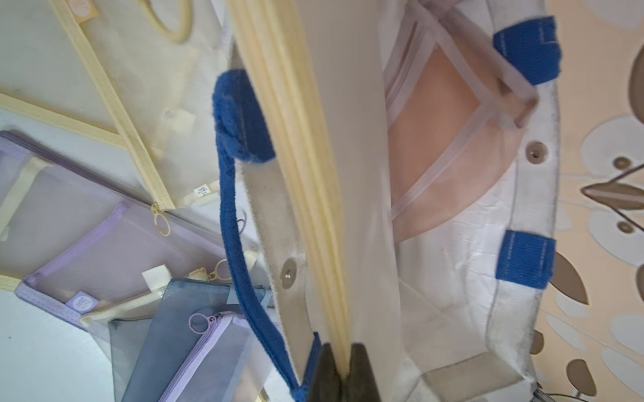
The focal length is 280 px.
range to the spot at [632, 343] (inches) = 15.4
true distance the spot at [425, 137] to the spot at [630, 249] (inches) = 13.8
depth reading for the spot at [66, 114] (inches) = 11.4
viewer distance to the spot at [425, 137] (inches) = 9.3
camera-to-spot at [165, 314] distance (inches) = 12.8
true distance the spot at [165, 314] to the spot at [209, 63] (inches) = 10.3
the spot at [630, 249] depth (from camera) (inches) = 13.2
